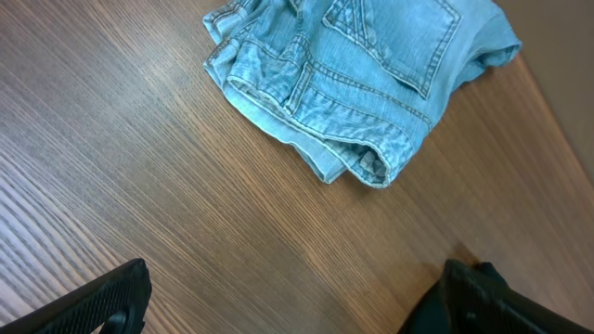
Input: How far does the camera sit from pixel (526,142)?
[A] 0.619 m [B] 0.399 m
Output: [B]
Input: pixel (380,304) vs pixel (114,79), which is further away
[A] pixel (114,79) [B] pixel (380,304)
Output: [B]
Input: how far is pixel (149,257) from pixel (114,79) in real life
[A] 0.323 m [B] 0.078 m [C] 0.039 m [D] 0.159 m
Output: [D]
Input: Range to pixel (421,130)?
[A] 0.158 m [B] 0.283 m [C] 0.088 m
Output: [B]
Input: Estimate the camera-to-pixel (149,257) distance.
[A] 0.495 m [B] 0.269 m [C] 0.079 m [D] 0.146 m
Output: [B]
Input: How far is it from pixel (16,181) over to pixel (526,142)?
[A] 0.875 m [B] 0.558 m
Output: [B]
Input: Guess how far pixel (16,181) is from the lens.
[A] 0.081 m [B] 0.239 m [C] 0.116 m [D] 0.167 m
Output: [B]
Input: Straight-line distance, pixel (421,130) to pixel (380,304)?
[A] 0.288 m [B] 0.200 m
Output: [B]
